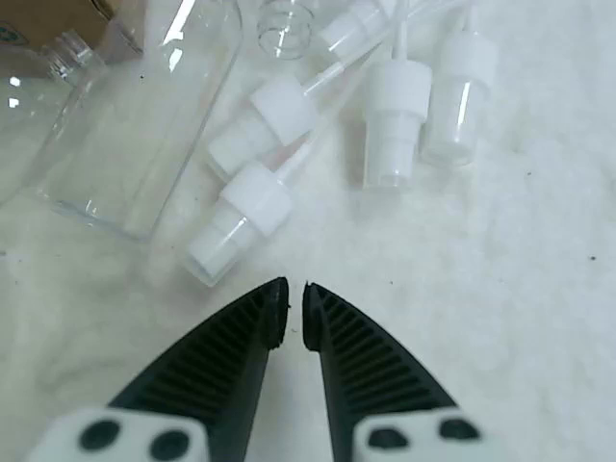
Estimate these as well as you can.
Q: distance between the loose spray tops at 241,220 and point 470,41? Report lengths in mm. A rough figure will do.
111 millimeters
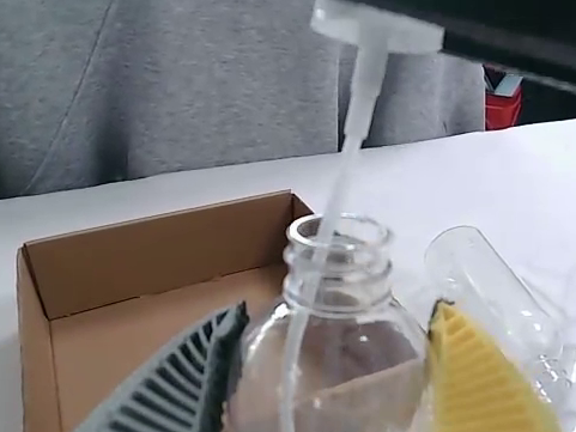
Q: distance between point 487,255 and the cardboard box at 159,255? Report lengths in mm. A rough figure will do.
253 millimeters
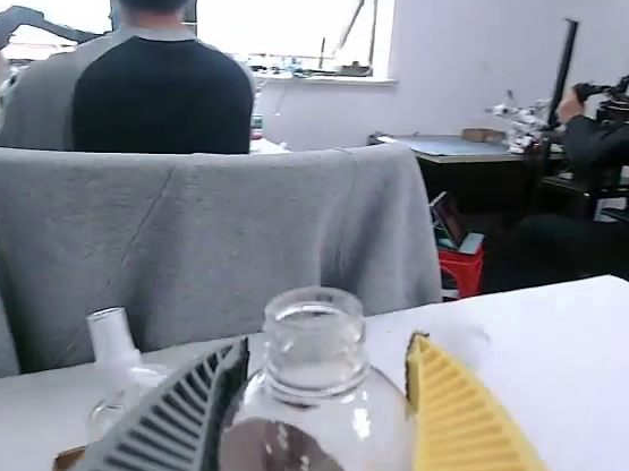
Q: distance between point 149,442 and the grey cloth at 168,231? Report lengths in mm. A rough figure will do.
411 millimeters
